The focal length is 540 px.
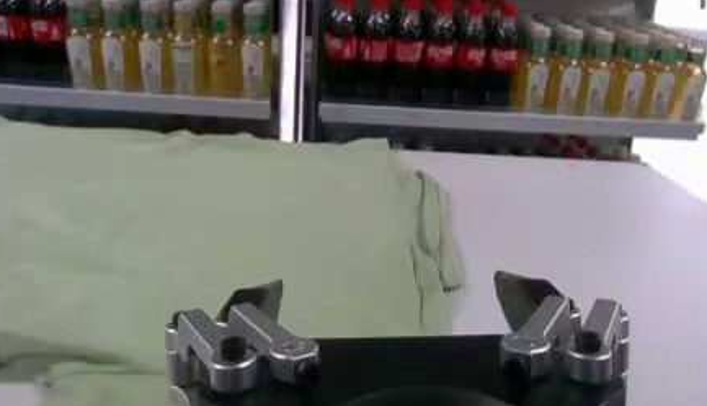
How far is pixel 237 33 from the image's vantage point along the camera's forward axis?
116.5cm

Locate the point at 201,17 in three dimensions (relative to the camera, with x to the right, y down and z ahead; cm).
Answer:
(-33.0, -40.6, 117.4)

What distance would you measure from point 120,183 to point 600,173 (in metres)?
0.539

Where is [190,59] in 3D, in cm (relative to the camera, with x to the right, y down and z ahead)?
(-34.7, -30.7, 115.7)

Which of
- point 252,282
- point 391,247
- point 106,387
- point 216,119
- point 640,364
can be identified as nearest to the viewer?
point 106,387

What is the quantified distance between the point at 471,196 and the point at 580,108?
30.95 inches

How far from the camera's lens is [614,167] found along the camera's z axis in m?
0.663

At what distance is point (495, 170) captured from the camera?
2.078ft

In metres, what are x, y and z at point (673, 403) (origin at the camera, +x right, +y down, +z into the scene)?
(0.182, 0.114, 0.303)

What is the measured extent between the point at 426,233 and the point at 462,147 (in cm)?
102.2

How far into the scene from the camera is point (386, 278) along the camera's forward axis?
1.337 ft

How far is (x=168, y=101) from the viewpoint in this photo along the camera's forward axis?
3.819ft

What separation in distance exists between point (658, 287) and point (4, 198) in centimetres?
55.6

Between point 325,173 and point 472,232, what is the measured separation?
7.15 inches

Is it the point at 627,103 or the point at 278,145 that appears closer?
the point at 278,145

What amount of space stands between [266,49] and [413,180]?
69.9cm

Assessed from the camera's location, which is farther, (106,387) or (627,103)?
(627,103)

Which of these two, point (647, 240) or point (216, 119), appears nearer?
point (647, 240)

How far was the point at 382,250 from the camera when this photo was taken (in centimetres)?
44.7

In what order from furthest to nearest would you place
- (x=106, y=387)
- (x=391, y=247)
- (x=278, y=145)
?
1. (x=278, y=145)
2. (x=391, y=247)
3. (x=106, y=387)

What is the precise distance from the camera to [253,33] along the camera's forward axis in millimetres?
1149

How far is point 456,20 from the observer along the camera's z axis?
1156 millimetres

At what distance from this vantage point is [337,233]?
46.6 centimetres
